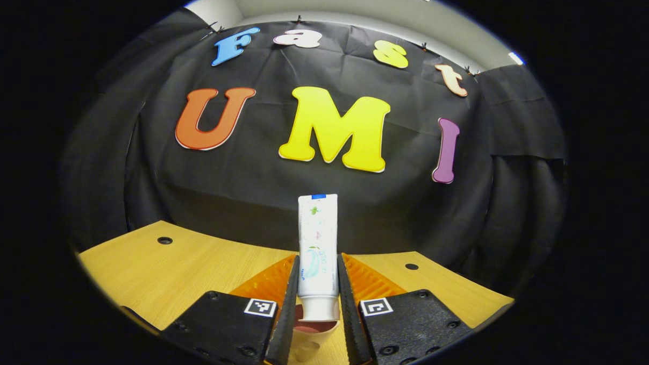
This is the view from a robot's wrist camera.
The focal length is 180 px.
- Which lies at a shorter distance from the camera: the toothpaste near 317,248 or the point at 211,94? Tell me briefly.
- The toothpaste near 317,248 is the nearer one.
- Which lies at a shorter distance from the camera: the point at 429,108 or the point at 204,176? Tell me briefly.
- The point at 204,176 is the nearer one.
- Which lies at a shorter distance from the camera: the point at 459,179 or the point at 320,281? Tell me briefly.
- The point at 320,281 is the nearer one.
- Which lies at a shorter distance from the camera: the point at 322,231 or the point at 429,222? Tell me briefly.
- The point at 322,231 is the nearer one.
